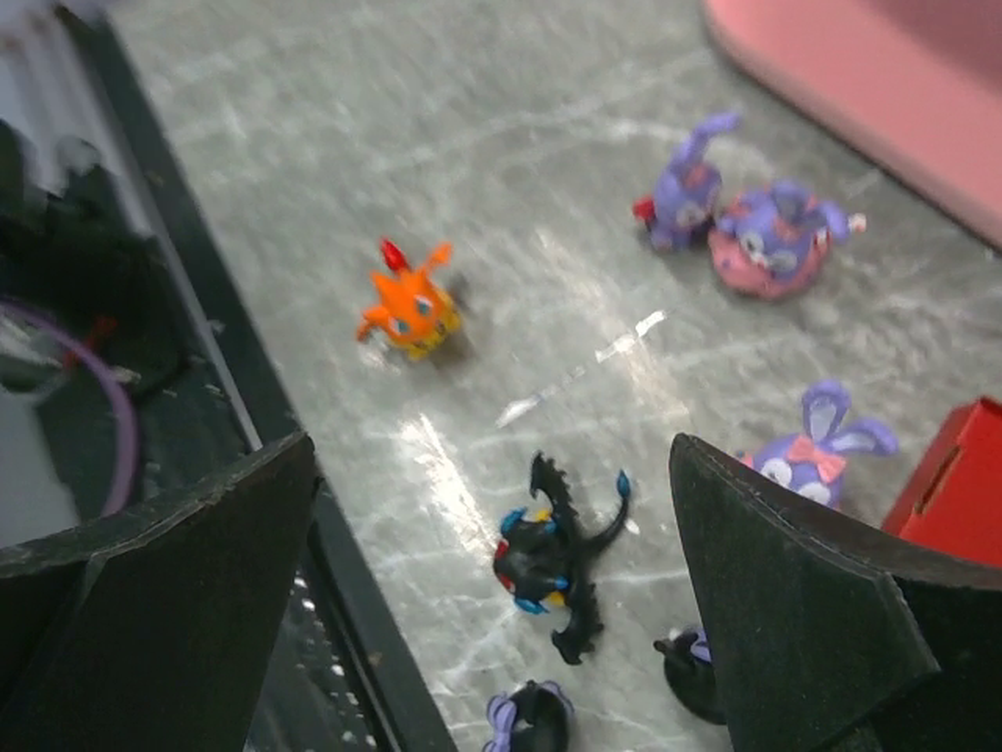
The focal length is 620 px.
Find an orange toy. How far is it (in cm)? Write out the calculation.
Position in the image: (415, 312)
Endpoints: (374, 287), (456, 308)
Size in pixels = √((456 - 374)² + (308 - 287)²) = 85 px
Actual size ≈ 4.6 cm
Depth = focal length × actual size / size in pixels = 620 × 4.6 / 85 = 33.6 cm
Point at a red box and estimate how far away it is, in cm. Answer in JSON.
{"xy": [947, 509], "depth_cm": 26.1}
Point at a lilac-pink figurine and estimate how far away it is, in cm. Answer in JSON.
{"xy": [677, 212], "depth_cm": 30.8}
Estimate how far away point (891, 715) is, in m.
0.065
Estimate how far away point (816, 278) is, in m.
0.325
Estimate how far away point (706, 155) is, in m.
0.357
